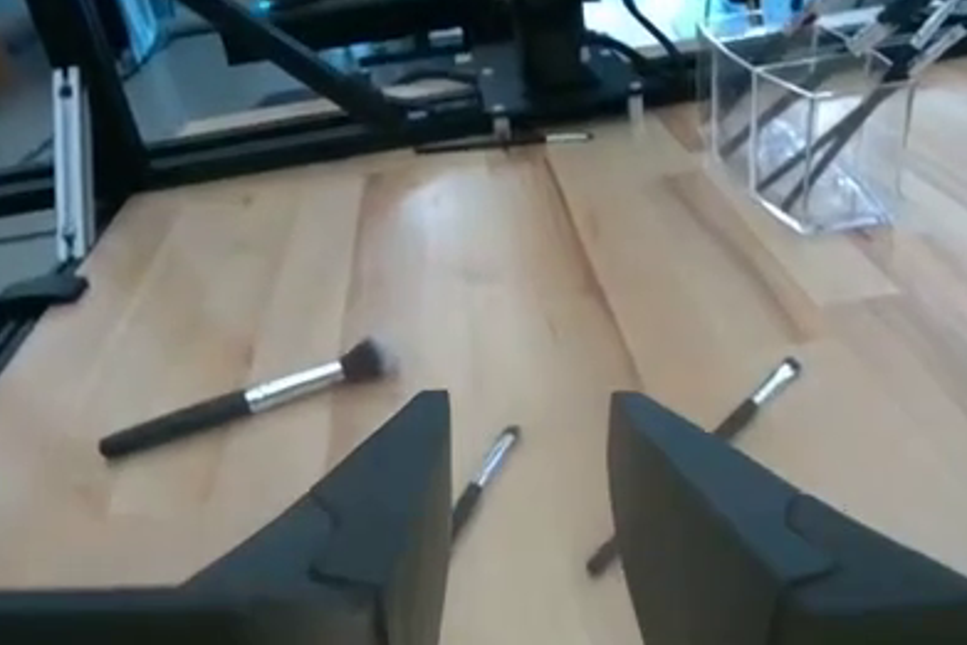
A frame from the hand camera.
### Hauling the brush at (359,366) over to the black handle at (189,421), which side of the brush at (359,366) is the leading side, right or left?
Left

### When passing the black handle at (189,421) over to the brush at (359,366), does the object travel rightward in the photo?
Yes

